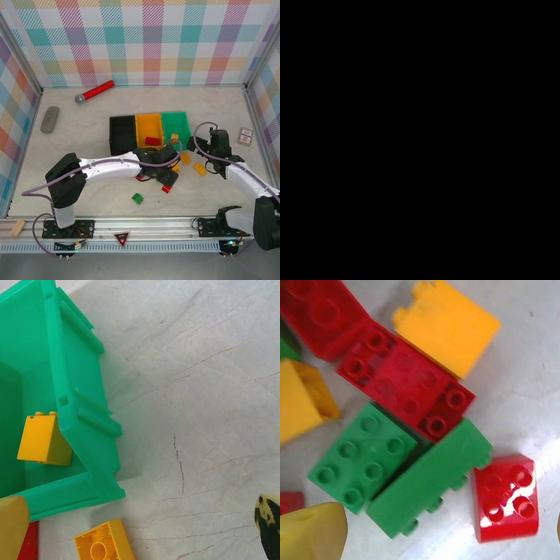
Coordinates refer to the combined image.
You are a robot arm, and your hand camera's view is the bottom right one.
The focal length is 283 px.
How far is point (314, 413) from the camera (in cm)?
12.4
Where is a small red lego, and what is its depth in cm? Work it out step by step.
Position in the image: (507, 497)
Edges: (474, 500), (536, 495)
Span in the image = √((536 - 474)² + (500 - 495)²) = 62 px
True span ≈ 3.2 cm
Distance from the camera = focal length · true span / span in the image = 283 · 3.2 / 62 = 14.6 cm
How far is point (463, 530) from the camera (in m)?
0.162
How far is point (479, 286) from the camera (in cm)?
15.9
